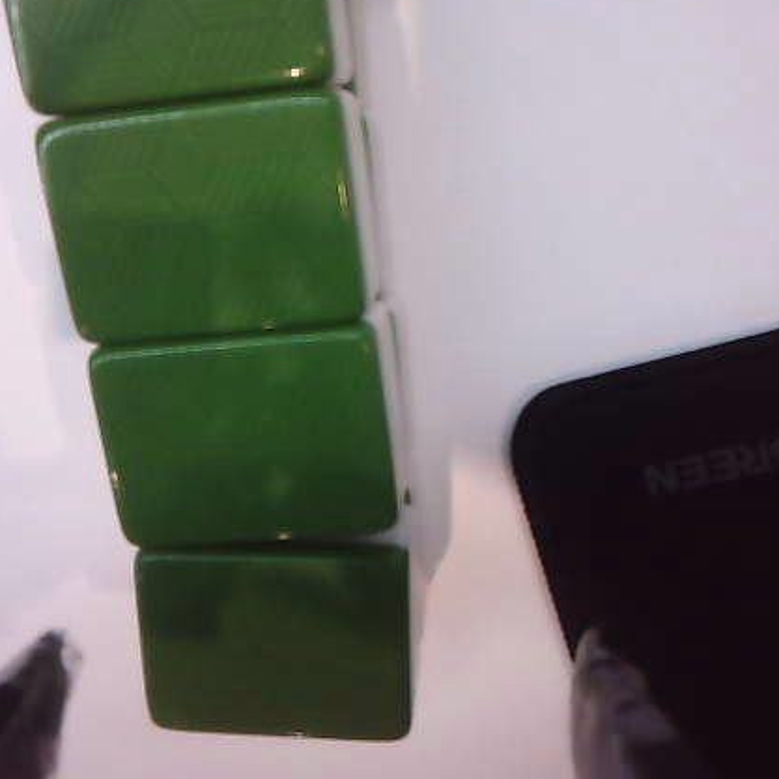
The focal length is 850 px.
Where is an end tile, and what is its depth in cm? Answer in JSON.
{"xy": [273, 639], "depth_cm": 13.3}
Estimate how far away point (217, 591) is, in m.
0.132
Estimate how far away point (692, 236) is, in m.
0.154
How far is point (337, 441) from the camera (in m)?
0.123
